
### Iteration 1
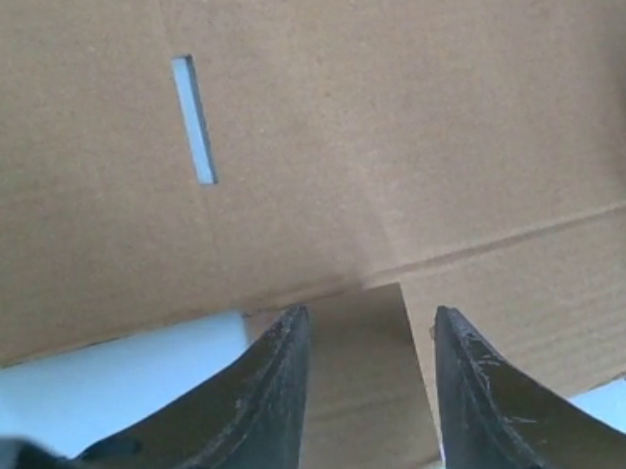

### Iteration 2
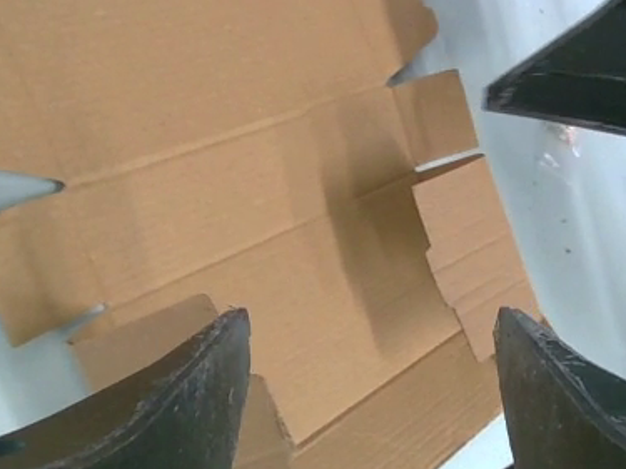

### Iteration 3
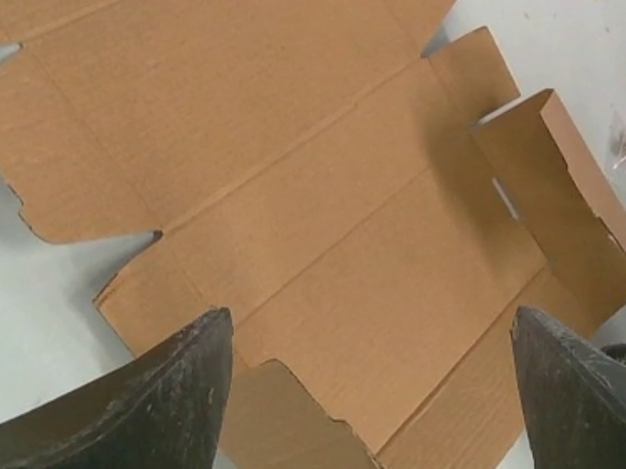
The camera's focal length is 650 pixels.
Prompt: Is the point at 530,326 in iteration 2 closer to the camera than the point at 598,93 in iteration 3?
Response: Yes.

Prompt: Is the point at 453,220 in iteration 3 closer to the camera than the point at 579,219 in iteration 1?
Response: No.

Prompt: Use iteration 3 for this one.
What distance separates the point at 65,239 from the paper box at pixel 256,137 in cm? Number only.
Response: 9.1

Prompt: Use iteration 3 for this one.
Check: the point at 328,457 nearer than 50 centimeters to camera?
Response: Yes.

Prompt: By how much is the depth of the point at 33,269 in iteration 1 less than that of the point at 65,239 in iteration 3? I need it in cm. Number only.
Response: 11.1

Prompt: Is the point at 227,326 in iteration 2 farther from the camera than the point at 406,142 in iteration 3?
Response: No.

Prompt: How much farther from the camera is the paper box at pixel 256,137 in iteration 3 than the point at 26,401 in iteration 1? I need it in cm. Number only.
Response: 15.0

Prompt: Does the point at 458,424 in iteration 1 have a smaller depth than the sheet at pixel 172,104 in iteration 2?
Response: Yes.

